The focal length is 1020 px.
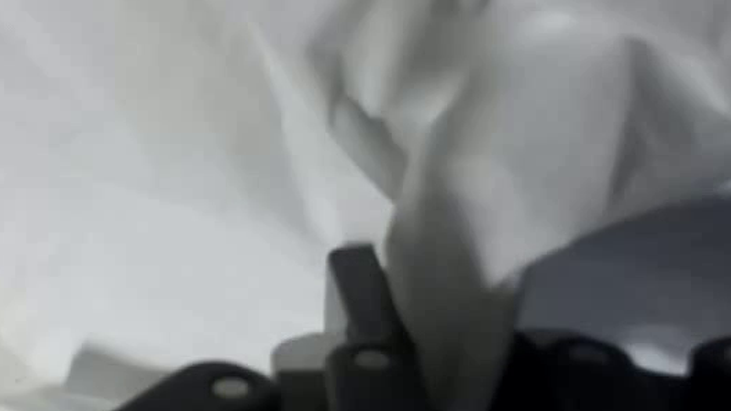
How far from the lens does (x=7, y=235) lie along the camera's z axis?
0.622 ft

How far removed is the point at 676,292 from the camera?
0.16 meters

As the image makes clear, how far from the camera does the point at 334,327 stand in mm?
153

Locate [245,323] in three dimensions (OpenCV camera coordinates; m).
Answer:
(-0.022, 0.021, 0.182)

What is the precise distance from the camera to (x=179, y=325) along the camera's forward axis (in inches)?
7.32

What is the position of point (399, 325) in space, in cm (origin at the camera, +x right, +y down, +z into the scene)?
(0.4, 1.7, 14.3)

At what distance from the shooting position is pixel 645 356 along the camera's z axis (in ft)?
0.56

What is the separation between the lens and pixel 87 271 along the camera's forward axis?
0.614ft

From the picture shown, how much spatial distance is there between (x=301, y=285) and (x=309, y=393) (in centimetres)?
4.5

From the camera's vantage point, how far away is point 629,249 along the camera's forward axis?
157 millimetres

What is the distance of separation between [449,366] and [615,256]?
3.4 centimetres

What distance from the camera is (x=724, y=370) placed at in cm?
13.0

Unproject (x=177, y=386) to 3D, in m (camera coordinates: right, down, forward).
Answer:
(-0.022, 0.021, 0.118)

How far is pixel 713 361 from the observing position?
0.13 metres
